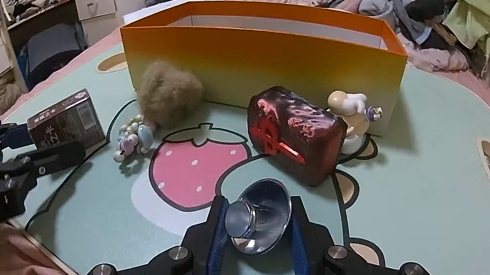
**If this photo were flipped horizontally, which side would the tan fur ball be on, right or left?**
Right.

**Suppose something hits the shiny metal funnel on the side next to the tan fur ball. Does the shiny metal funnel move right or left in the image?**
Right.

